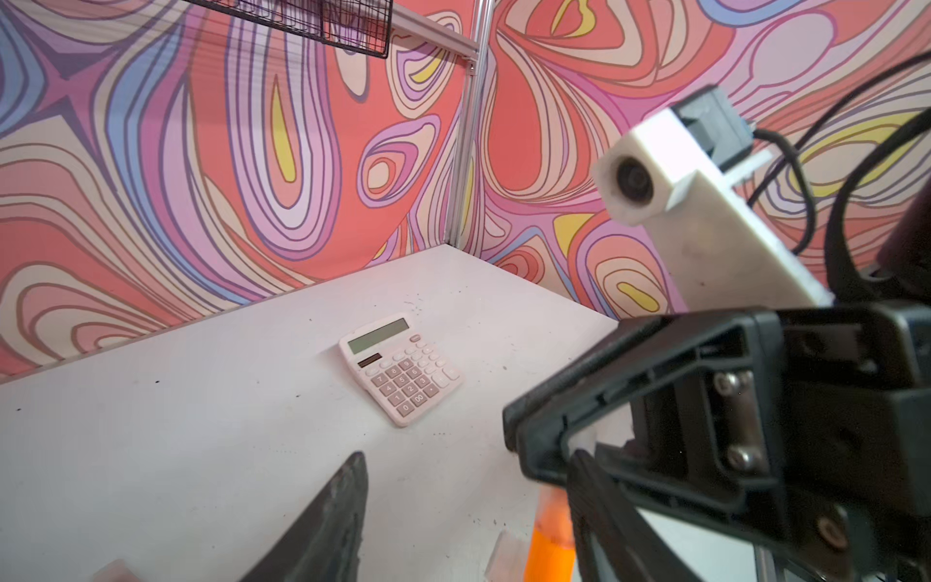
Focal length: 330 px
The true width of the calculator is 5.8 inches.
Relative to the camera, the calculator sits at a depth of 17.3 inches.
